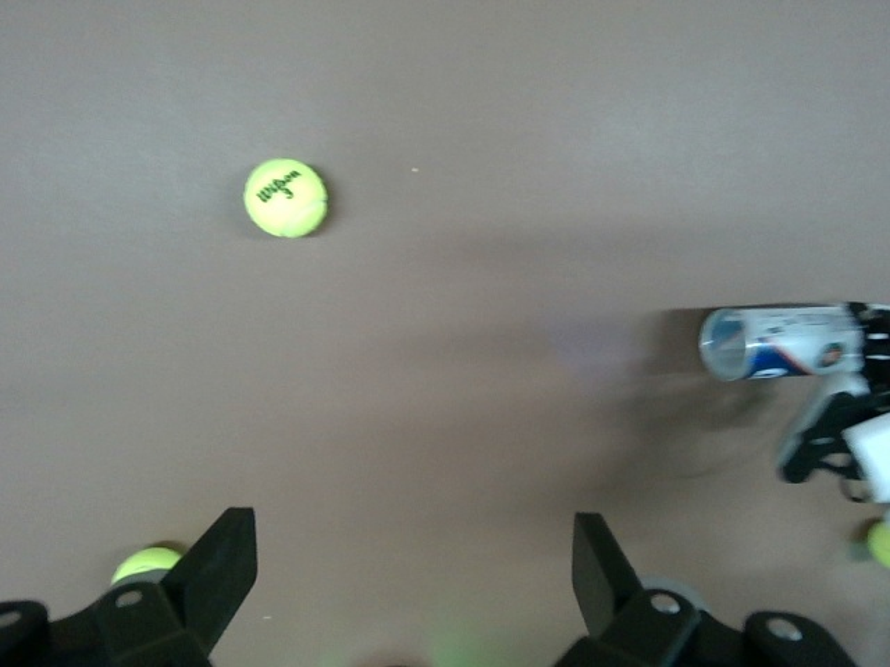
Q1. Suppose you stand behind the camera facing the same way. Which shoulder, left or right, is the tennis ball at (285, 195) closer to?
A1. left

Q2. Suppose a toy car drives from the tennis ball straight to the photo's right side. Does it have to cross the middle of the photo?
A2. yes

